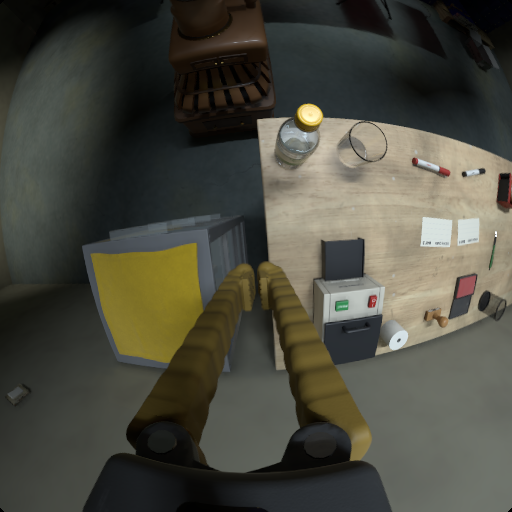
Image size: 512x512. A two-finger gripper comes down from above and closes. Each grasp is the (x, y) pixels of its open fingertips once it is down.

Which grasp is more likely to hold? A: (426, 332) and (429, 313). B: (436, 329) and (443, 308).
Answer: B

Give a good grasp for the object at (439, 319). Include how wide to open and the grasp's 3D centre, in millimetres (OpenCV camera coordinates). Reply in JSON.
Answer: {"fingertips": [[436, 330], [441, 307]], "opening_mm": 74, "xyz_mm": [515, 178, 436]}

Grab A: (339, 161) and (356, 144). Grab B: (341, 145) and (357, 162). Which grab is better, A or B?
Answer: A

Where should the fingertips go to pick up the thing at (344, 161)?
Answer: [[338, 133], [363, 170]]

